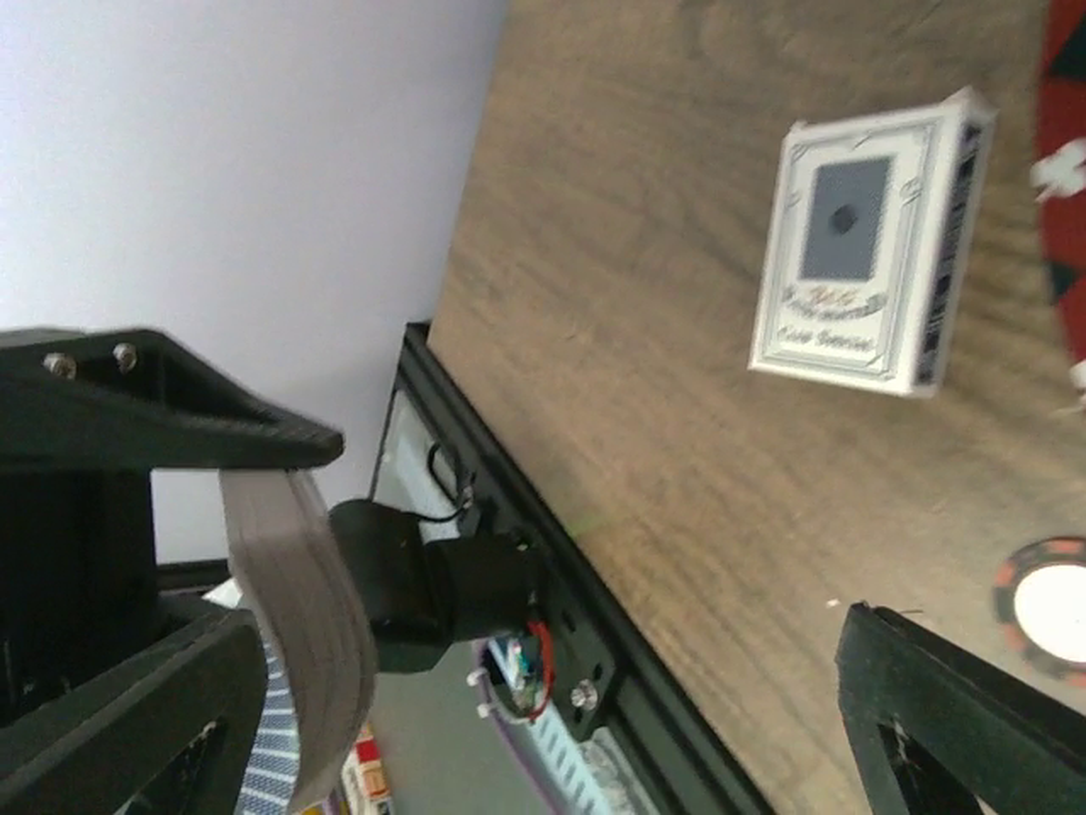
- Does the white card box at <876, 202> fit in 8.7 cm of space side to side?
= Yes.
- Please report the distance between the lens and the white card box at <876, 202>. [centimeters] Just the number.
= 21.4
